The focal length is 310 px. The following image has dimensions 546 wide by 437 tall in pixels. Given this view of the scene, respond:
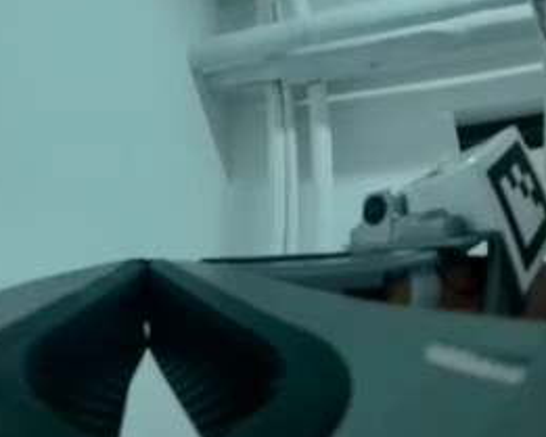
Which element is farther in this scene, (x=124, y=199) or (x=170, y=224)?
(x=170, y=224)

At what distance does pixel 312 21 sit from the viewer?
3.870ft

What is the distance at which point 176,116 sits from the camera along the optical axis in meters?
1.207

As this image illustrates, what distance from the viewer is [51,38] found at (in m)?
0.541

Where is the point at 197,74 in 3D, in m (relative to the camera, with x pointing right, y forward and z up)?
(-0.330, 1.398, 0.688)

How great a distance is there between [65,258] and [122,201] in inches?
10.55

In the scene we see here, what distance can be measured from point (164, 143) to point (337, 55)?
0.867 meters

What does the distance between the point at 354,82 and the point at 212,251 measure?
3.789 feet

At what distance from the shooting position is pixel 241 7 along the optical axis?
1697 mm

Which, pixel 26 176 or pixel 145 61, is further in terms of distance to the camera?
pixel 145 61

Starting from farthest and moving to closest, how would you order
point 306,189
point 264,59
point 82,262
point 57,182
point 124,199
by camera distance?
point 306,189 > point 264,59 > point 124,199 > point 82,262 > point 57,182

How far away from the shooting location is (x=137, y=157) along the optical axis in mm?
950

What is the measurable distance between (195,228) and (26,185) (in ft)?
2.937

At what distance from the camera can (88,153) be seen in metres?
0.727

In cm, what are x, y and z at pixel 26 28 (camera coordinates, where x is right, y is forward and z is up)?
(-53.3, 46.1, 41.1)

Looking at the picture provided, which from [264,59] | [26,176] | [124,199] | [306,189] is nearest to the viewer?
[26,176]

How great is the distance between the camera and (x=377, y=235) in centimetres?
18.1

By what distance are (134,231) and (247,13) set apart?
1.503 metres

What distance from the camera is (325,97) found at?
154.9 cm

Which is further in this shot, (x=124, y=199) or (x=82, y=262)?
(x=124, y=199)

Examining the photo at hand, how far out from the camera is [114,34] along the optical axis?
2.540 ft

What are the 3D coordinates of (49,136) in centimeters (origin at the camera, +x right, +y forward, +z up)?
(-50.7, 58.7, 16.5)

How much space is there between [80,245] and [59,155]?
24.7 centimetres
